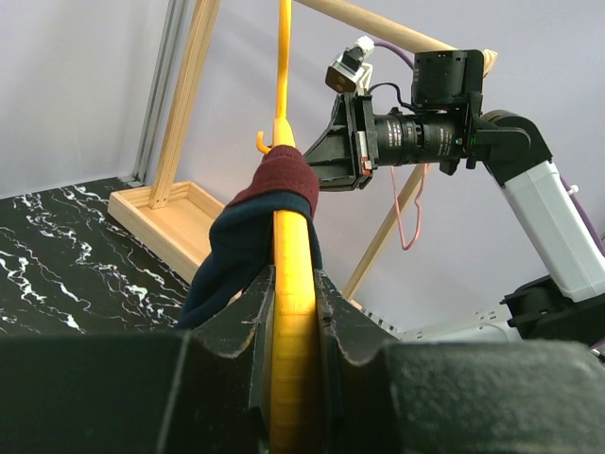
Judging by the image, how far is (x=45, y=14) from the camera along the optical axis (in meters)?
0.636

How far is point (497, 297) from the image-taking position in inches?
31.00

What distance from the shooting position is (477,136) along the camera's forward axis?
1.264 feet

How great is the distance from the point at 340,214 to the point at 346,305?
0.771m

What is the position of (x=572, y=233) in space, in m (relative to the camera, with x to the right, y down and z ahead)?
(0.302, 0.003, 0.410)

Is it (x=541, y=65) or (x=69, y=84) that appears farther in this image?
(x=69, y=84)

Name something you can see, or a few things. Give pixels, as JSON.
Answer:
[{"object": "yellow bar", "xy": [283, 57]}]

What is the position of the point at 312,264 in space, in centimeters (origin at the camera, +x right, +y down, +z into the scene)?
(0.3, 1.3, 14.1)

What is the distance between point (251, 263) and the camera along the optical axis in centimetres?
17.0

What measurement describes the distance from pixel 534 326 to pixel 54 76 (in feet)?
2.982

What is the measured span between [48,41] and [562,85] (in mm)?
919

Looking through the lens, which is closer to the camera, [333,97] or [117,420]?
[117,420]

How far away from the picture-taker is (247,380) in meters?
0.061

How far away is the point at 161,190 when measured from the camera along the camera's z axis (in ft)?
2.921

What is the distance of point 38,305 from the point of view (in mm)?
570

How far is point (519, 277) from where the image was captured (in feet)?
2.488

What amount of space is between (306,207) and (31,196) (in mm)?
853

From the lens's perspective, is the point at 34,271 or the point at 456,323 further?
the point at 34,271
